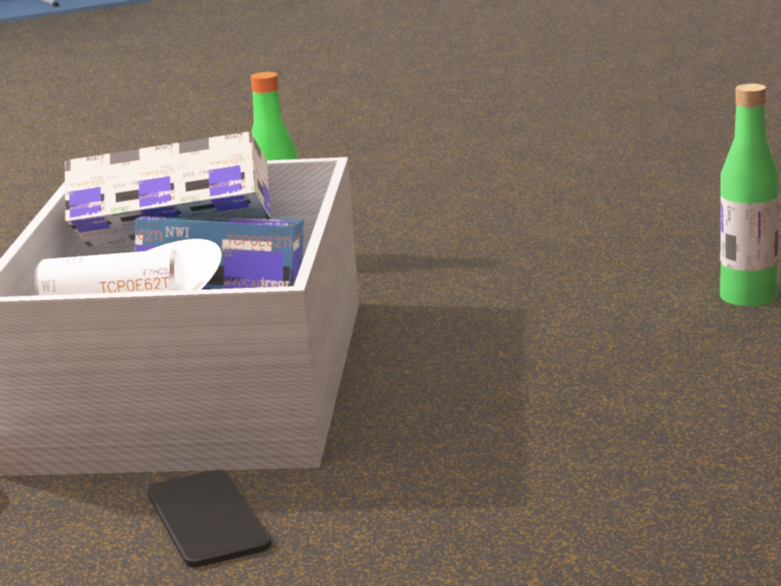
[INFO] the box at pixel (166, 185) vs the phone at pixel (208, 518) closest: the phone
[INFO] measured depth of the can at pixel (111, 273): 159 cm
[INFO] viewer distance to the point at (58, 518): 147 cm
[INFO] sensor-to-point at (324, 13) distance: 342 cm
[INFO] viewer distance to the point at (763, 173): 177 cm
[INFO] the point at (342, 44) z distance from camera: 314 cm
[INFO] estimated depth of the point at (184, 418): 152 cm
